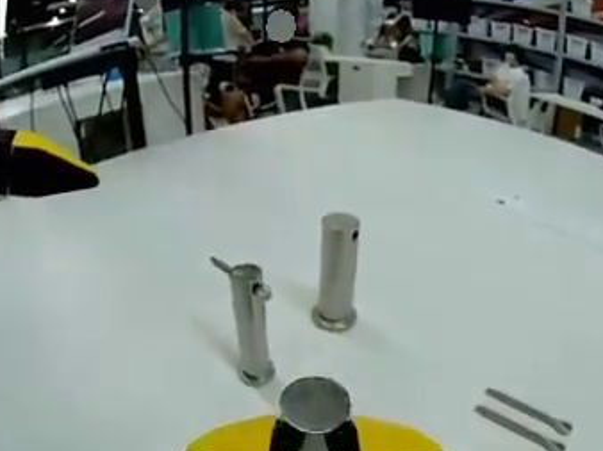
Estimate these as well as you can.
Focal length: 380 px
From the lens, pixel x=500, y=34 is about 4.24m away.
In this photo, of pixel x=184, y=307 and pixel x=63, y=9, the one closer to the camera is pixel x=184, y=307.
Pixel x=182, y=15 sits 1.55m from the camera.
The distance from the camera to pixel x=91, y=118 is 1.71m.
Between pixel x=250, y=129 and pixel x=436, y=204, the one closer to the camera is pixel x=436, y=204.
